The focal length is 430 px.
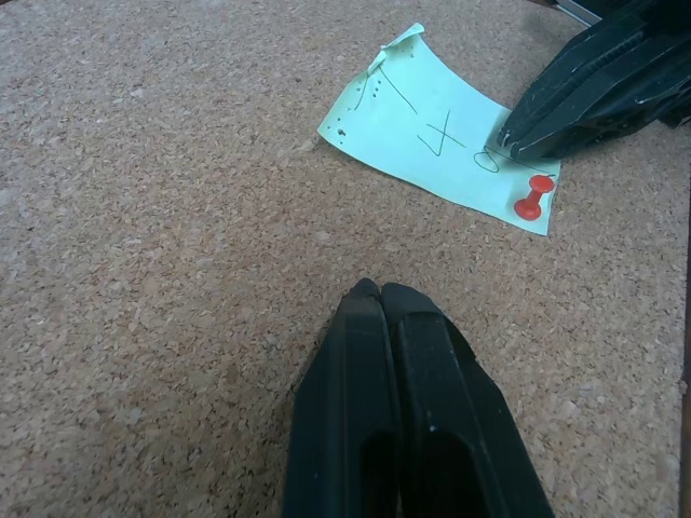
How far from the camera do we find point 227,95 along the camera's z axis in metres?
0.15

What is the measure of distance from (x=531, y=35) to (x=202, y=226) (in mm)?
172

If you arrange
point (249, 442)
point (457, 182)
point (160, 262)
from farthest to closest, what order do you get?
point (457, 182) > point (160, 262) > point (249, 442)

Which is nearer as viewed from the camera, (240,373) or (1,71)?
(240,373)

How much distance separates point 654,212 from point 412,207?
0.264 feet

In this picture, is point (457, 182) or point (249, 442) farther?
point (457, 182)

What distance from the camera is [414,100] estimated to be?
148 mm

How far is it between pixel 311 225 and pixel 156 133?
60 millimetres

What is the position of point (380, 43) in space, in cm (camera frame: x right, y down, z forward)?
(1.4, -8.9, 17.4)

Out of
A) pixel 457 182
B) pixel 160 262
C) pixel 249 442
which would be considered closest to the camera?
pixel 249 442

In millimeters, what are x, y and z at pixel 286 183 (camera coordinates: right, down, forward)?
(-18, -23, 126)

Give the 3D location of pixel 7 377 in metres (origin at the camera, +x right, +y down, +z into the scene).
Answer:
(-0.072, 0.025, 0.089)

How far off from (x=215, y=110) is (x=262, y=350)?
3.42 inches

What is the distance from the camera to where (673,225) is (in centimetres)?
13.3

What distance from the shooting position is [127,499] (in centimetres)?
7.9

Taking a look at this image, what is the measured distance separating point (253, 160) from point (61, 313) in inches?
2.60

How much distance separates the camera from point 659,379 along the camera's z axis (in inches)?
4.07

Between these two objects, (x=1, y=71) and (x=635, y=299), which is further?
(x=1, y=71)

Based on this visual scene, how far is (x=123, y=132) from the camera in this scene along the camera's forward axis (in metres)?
0.13

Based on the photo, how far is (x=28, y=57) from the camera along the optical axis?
0.15 meters

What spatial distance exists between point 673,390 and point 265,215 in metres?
0.11

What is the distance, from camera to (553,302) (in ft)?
0.37

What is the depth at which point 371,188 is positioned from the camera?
12.9 cm
